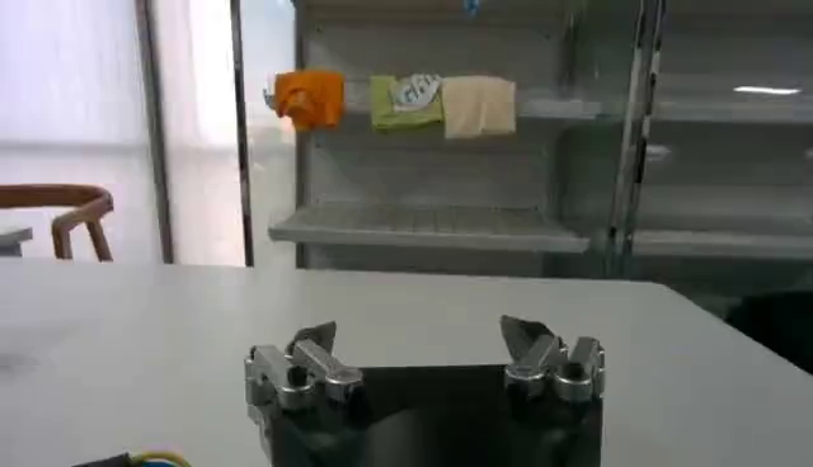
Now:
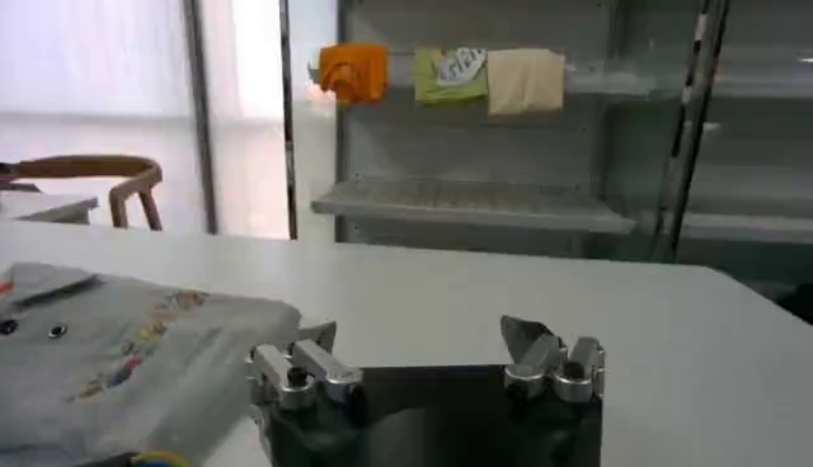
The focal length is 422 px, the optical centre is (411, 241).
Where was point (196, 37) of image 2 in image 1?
[151, 64]
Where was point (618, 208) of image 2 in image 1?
[572, 228]
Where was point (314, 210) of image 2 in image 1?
[273, 237]
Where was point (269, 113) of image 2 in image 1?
[227, 141]
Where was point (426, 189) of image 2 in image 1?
[386, 214]
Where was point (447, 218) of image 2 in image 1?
[407, 242]
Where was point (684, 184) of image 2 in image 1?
[632, 204]
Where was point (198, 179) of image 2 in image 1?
[153, 208]
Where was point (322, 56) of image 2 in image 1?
[277, 82]
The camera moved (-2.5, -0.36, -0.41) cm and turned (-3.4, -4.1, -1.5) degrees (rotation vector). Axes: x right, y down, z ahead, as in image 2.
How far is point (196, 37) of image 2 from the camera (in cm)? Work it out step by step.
In image 1: (151, 64)
Lens distortion: small
Corrected for the turn = (151, 64) rotated by (3.4, 4.1, 1.5) degrees = (190, 35)
Parallax in x = 190 - 196 = -6 px, too small to triangulate
Depth: about 171.6 cm
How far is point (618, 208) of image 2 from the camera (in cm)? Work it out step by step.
In image 1: (572, 228)
Lens distortion: small
Corrected for the turn = (572, 228) rotated by (3.4, 4.1, 1.5) degrees = (609, 207)
Parallax in x = 609 - 618 = -9 px, too small to triangulate
Depth: about 128.6 cm
